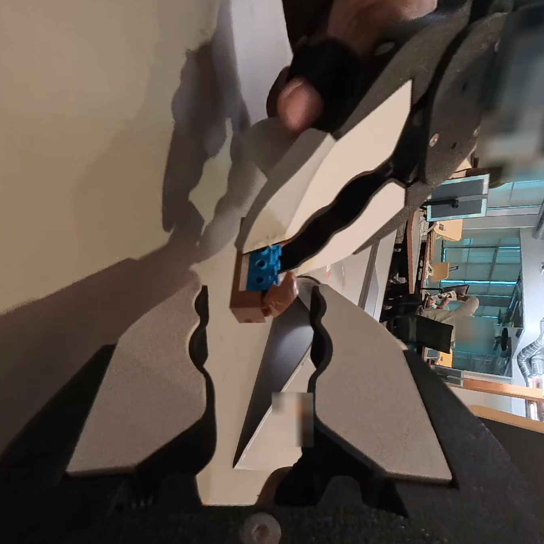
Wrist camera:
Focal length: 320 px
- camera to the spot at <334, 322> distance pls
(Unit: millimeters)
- 104 millimeters
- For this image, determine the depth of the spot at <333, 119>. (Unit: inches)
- 5.1 inches
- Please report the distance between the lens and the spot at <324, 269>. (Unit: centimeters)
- 32.4 centimeters
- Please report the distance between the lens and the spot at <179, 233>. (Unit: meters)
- 0.175 meters
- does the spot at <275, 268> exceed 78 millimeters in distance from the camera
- yes
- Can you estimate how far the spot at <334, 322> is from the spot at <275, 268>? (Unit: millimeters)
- 51 millimeters
